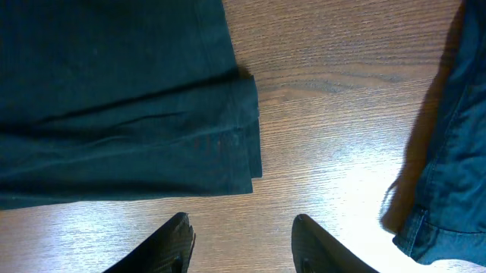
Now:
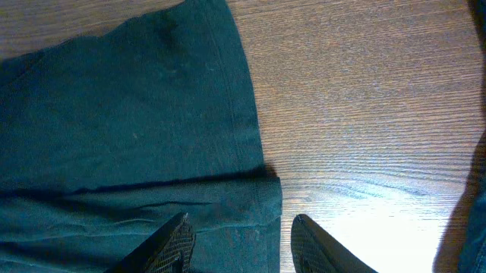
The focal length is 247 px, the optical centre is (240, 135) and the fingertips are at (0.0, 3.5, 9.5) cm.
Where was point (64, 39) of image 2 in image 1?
out of view
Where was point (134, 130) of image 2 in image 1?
[94, 45]
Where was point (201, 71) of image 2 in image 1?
out of view
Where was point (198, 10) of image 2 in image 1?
out of view
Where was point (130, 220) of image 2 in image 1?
[105, 139]
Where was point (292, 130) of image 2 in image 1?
[263, 24]
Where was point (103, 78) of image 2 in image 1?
out of view
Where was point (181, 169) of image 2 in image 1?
[151, 81]
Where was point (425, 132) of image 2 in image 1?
[401, 12]
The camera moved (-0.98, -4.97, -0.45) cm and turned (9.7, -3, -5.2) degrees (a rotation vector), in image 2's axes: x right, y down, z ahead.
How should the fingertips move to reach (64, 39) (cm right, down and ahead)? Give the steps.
In image 1: out of view, so can't triangulate
Estimated depth ≈ 24.8 cm
Right of the camera ≈ -17.9 cm
Down from the camera ≈ -9.8 cm
From the fingertips = (right, down, depth) − fingertips = (-17.9, -9.8, 24.8) − (0.0, 3.5, 9.5) = (-17.9, -13.3, 15.3) cm
Between the fingers? no
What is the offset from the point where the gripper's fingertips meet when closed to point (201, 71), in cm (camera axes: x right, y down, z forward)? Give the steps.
In image 1: out of view, so can't triangulate
Estimated depth ≈ 22.9 cm
Right of the camera = (x − centre x) × depth ÷ focal length = (201 − 240) × 22.9 ÷ 247 = -3.6 cm
Down from the camera = (y − centre y) × depth ÷ focal length = (71 − 135) × 22.9 ÷ 247 = -5.9 cm
From the fingertips = (right, down, depth) − fingertips = (-3.6, -5.9, 22.9) − (0.0, 3.5, 9.5) = (-3.6, -9.4, 13.4) cm
Between the fingers? no
